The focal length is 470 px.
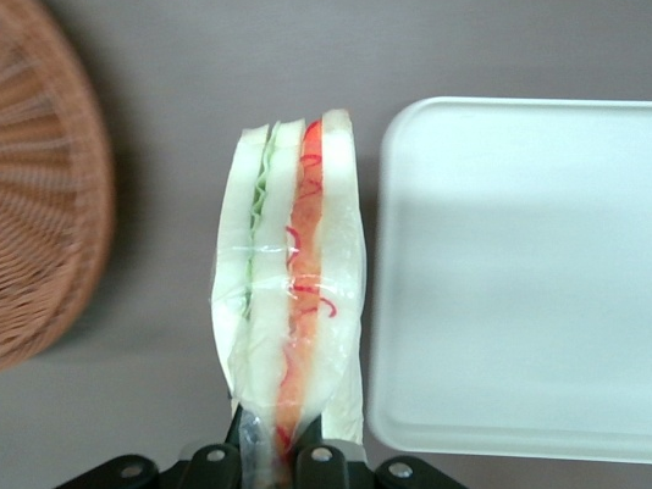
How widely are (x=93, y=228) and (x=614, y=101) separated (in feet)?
1.09

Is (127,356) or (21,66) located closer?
(21,66)

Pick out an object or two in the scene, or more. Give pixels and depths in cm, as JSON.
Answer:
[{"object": "sandwich", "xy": [291, 296], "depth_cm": 14.8}]

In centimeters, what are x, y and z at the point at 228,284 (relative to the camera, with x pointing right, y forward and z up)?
(-3.2, 15.5, -1.3)

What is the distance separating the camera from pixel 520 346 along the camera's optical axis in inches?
13.78

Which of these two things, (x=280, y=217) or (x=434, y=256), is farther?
(x=434, y=256)

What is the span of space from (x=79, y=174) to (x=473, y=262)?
0.26 meters

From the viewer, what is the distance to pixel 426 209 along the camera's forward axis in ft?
1.07

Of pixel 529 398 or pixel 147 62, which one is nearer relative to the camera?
pixel 147 62

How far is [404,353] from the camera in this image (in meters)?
0.36

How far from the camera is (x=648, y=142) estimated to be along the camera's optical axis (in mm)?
309

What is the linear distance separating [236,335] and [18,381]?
1.108 ft

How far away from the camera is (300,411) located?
132 mm

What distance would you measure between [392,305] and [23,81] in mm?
287

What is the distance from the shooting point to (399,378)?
1.186 ft

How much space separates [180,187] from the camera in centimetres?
33.2

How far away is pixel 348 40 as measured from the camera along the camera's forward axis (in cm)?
30.4

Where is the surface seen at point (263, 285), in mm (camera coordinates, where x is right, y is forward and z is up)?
(-20, 152, -13)
